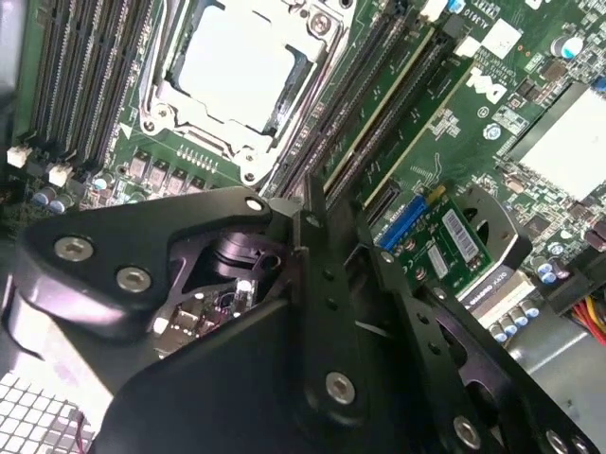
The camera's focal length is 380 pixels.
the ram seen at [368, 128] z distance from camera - 18 centimetres
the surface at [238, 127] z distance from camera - 18 centimetres
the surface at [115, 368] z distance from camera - 6 centimetres
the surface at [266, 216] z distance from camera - 11 centimetres
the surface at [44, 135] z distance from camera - 19 centimetres
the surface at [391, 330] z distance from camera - 9 centimetres
